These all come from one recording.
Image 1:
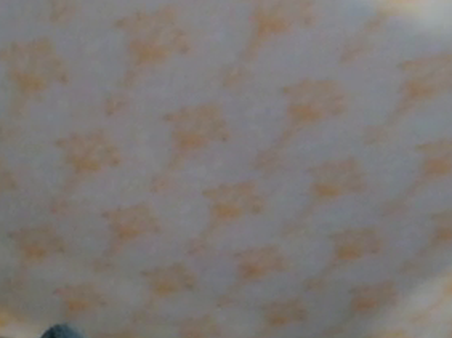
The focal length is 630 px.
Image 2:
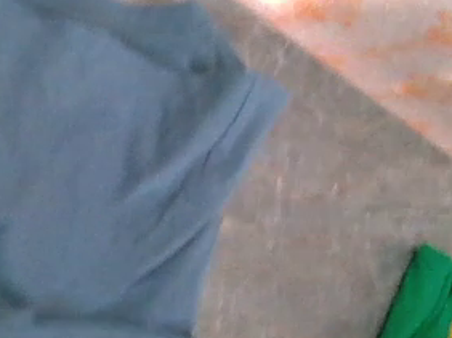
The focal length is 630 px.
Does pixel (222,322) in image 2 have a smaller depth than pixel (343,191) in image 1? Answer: yes
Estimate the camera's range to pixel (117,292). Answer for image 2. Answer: 366 millimetres
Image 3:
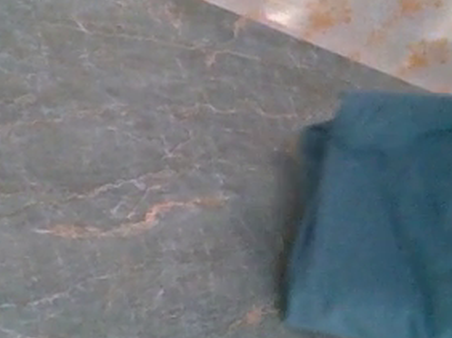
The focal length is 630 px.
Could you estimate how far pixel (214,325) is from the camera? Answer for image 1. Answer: 712 millimetres
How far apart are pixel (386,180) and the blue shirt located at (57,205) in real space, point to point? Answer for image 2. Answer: 330 millimetres
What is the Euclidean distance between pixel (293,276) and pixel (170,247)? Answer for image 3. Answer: 99 millimetres
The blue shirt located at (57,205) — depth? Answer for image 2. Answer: 341 millimetres
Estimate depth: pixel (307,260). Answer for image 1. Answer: 656 millimetres
